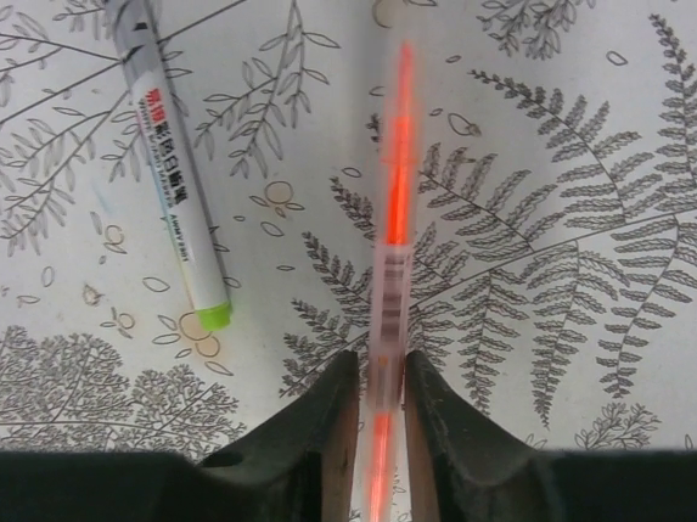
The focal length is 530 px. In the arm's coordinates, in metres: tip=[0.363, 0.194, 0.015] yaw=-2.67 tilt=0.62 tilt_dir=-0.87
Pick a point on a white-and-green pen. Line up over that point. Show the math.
White-and-green pen: at (168, 149)
Where the gripper would land: (384, 354)
Gap right in the picture ≈ -0.059 m
Gap up in the picture ≈ 0.059 m
Picture right, in the arm's axes = (cos(yaw), sin(yaw)) = (cos(-2.67), sin(-2.67)) = (-0.891, -0.454)
Picture up, in the arm's axes = (-sin(yaw), cos(yaw)) = (0.454, -0.891)
Move = gap right × picture right + gap up × picture up = -0.059 × (-0.891, -0.454) + 0.059 × (0.454, -0.891) = (0.079, -0.026) m
New position = tip + move = (0.363, 0.194) + (0.079, -0.026) = (0.442, 0.168) m
Distance to move = √(0.079² + (-0.026)²) = 0.083 m
Already lined up (within 0.02 m)? 0.083 ≥ 0.02, so no
